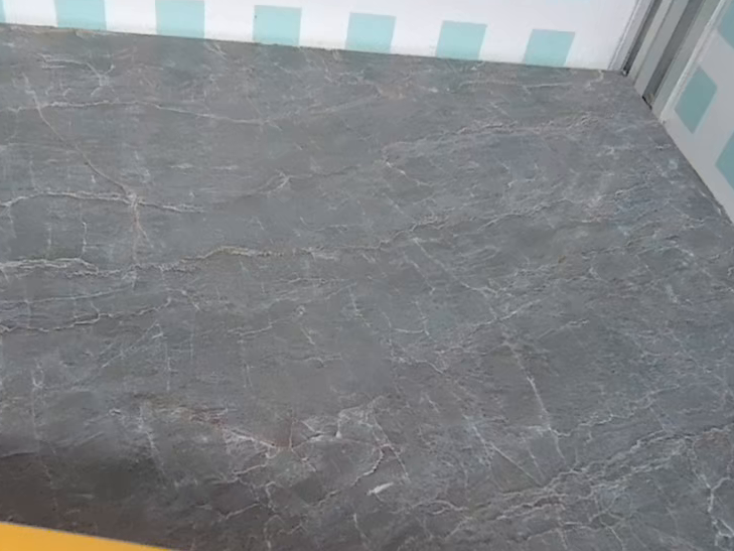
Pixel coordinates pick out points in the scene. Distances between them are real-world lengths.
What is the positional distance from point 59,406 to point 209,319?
6.2 cm

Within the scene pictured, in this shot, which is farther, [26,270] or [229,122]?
[229,122]

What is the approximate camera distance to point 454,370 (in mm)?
254

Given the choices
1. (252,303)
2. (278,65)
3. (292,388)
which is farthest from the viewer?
(278,65)

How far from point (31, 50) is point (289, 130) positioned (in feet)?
0.488

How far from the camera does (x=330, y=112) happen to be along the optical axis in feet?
1.219

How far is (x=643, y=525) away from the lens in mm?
223

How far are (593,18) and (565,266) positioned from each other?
24.0cm

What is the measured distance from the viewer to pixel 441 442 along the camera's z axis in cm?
22.9

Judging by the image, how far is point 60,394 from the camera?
0.212m

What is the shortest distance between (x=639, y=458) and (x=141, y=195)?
0.724 feet

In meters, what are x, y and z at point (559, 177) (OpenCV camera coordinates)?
(0.095, -0.044, 0.365)

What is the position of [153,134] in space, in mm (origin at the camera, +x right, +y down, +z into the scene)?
(-105, -63, 329)

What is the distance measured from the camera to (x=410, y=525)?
20.4cm

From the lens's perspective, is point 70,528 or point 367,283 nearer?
point 70,528

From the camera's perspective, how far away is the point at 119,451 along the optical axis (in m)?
0.202

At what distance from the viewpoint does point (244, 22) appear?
455 millimetres

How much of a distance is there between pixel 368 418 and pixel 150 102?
0.684ft

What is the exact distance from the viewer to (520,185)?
354 mm

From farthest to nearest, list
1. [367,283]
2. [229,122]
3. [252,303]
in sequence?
[229,122] > [367,283] > [252,303]

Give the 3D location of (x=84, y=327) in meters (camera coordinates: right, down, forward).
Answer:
(-0.103, 0.018, 0.235)

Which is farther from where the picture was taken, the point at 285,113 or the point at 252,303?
the point at 285,113

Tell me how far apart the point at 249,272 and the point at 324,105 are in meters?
0.136
